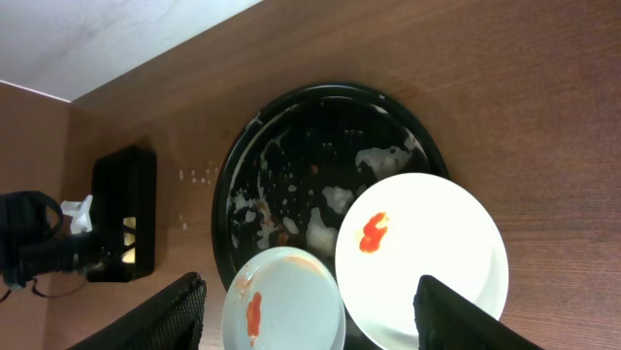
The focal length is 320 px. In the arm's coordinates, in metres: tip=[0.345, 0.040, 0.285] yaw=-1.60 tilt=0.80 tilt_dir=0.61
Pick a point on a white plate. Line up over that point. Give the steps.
White plate: pixel (441, 243)
Spot straight below the gripper: (447, 251)
Error right in the picture ≈ -0.005 m
Error up in the picture ≈ 0.008 m
Picture right, in the arm's axes = (cos(yaw), sin(yaw)) = (cos(-1.60), sin(-1.60)) = (-0.029, -1.000)
Picture up, in the arm's axes = (-sin(yaw), cos(yaw)) = (1.000, -0.029)
Move = error right × picture right + error up × picture up = -0.005 × (-0.029, -1.000) + 0.008 × (1.000, -0.029) = (0.008, 0.005) m
Target = tip + move = (0.345, 0.040) + (0.008, 0.005) = (0.353, 0.045) m
Distance to move = √(0.008² + 0.005²) = 0.009 m
Lined up already (within 0.02 m)? 0.009 < 0.02, so yes
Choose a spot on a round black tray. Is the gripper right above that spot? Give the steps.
Round black tray: pixel (328, 121)
Spot straight below the gripper: (447, 251)
Error right in the picture ≈ -0.144 m
Error up in the picture ≈ 0.173 m
Picture right, in the arm's axes = (cos(yaw), sin(yaw)) = (cos(-1.60), sin(-1.60)) = (-0.029, -1.000)
Picture up, in the arm's axes = (-sin(yaw), cos(yaw)) = (1.000, -0.029)
Move = error right × picture right + error up × picture up = -0.144 × (-0.029, -1.000) + 0.173 × (1.000, -0.029) = (0.177, 0.139) m
Target = tip + move = (0.345, 0.040) + (0.177, 0.139) = (0.522, 0.179) m
Distance to move = √(0.177² + 0.139²) = 0.225 m
Lined up (within 0.02 m)? 0.225 ≥ 0.02, so no
